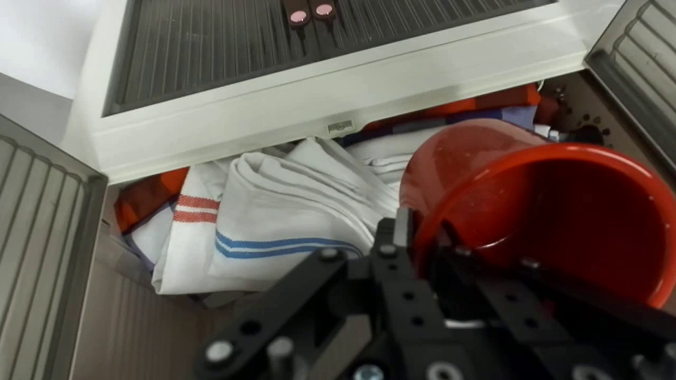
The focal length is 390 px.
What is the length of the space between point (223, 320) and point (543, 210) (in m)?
0.45

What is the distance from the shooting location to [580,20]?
11.98 inches

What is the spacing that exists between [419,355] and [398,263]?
4.5 centimetres

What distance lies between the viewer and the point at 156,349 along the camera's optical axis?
38.5 centimetres

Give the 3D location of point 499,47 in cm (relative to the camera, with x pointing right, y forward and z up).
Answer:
(12.5, 30.1, 11.1)

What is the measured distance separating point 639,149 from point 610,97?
1.72 inches

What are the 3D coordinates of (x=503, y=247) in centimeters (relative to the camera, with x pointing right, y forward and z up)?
(8.9, 20.9, -3.1)

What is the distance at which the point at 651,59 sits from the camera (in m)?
0.25

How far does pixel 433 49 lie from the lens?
309 millimetres

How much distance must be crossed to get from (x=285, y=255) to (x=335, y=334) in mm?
220

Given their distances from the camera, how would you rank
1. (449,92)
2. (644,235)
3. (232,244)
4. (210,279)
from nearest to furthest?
1. (644,235)
2. (449,92)
3. (232,244)
4. (210,279)

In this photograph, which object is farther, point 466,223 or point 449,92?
point 449,92

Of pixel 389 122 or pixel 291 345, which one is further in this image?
pixel 389 122

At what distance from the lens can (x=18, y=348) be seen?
0.21 metres

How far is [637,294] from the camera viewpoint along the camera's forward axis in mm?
147

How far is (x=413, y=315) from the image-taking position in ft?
0.30

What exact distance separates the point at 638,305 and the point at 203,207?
0.957 feet

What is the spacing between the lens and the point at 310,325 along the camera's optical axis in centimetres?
9.9

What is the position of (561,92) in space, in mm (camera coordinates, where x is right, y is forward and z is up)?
(191, 332, 85)

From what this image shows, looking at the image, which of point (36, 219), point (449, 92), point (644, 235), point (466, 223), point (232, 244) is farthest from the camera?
point (232, 244)

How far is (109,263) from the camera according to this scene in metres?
0.35

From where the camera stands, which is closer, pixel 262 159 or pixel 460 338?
pixel 460 338
